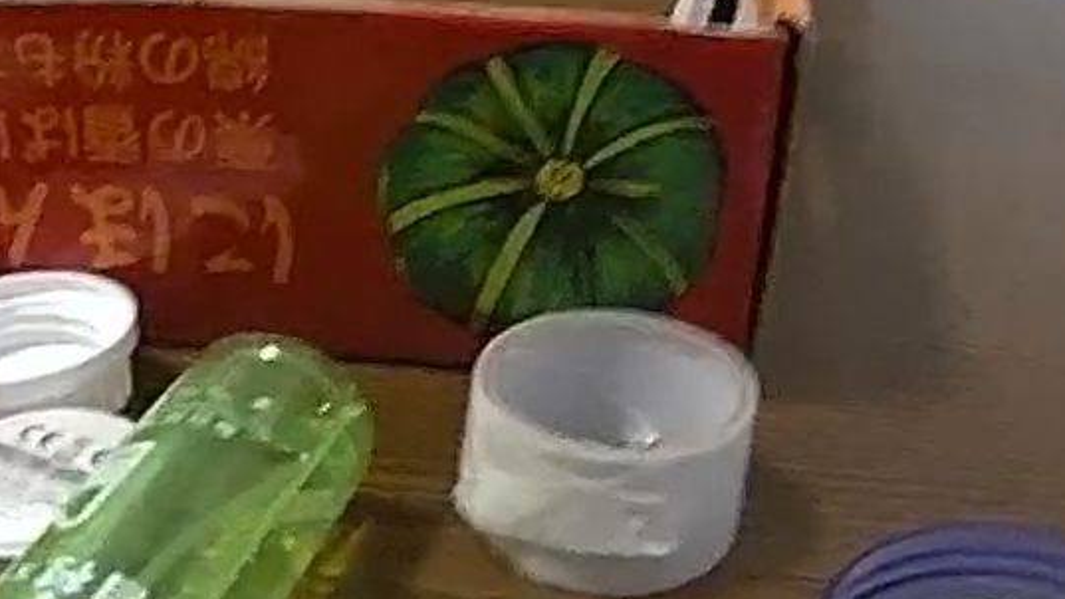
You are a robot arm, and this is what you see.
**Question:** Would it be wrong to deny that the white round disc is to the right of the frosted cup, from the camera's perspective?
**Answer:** no

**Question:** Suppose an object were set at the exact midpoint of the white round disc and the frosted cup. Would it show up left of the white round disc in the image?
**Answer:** no

